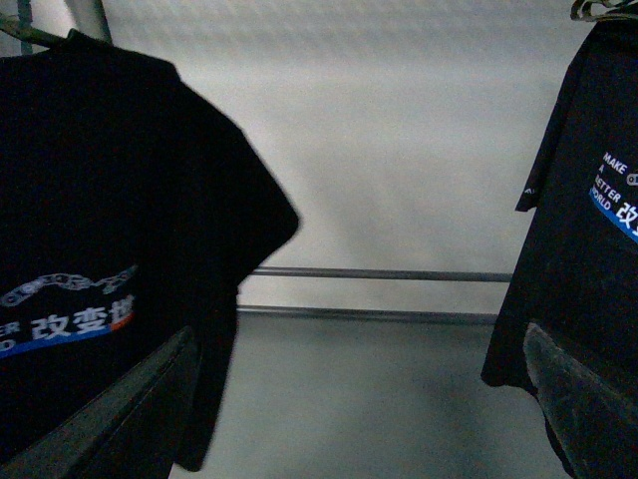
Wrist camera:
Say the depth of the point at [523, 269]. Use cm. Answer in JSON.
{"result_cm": 80.1}

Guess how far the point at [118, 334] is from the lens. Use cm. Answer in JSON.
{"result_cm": 42.3}

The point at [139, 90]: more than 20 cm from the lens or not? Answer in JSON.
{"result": true}

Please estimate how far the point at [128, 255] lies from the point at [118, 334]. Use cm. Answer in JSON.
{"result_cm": 9.2}

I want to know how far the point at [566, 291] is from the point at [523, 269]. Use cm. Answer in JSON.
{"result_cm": 9.1}

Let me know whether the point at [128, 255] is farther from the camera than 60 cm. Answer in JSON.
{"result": false}

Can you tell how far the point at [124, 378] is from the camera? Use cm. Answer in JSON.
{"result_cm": 7.8}

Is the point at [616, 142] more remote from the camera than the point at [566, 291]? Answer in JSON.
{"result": false}

